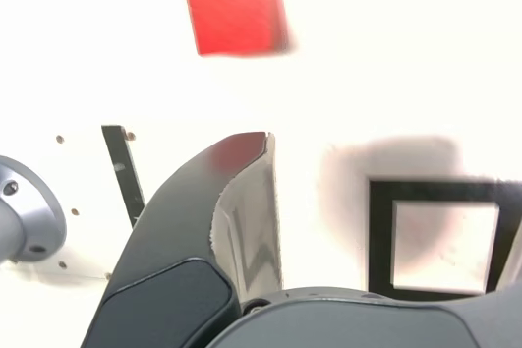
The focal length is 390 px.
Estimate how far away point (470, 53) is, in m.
0.206
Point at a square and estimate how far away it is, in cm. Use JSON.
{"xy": [445, 260], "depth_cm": 26.2}
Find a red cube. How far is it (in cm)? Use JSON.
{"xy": [236, 7], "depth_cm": 20.0}
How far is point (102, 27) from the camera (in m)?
0.249
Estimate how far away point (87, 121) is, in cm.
28.4
